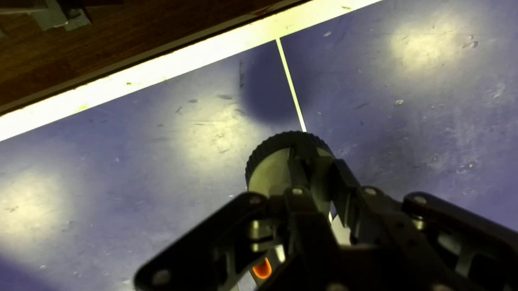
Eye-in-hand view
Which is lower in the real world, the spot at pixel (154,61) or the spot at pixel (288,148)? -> spot at pixel (154,61)
